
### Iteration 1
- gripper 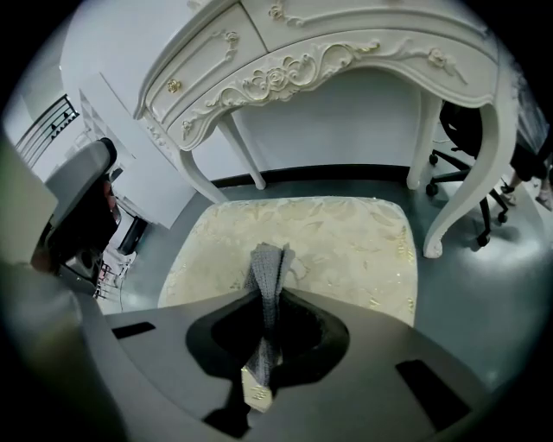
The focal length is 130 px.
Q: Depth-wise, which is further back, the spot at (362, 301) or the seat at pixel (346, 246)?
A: the seat at pixel (346, 246)
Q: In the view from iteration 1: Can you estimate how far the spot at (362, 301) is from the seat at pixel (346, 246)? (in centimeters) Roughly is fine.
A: roughly 5 centimetres
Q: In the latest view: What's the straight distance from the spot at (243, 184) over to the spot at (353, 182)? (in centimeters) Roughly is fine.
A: roughly 85 centimetres

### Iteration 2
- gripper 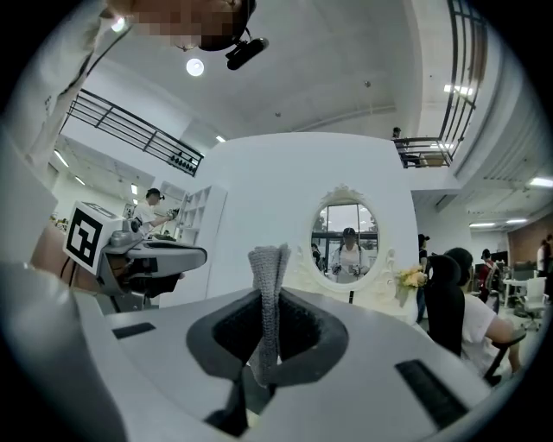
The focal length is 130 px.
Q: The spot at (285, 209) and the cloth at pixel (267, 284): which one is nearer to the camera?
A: the cloth at pixel (267, 284)
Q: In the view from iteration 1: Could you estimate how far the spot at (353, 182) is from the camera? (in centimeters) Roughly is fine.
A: roughly 70 centimetres
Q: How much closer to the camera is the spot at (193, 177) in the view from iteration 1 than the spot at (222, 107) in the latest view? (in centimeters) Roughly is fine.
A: 293 centimetres
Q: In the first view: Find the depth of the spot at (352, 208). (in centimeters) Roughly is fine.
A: roughly 13 centimetres
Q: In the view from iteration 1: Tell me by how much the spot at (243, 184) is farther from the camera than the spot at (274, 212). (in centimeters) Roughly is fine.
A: roughly 94 centimetres
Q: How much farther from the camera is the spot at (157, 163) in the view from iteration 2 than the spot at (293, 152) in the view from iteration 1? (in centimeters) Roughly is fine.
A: 162 centimetres
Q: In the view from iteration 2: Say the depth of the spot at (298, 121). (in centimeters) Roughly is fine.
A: roughly 412 centimetres
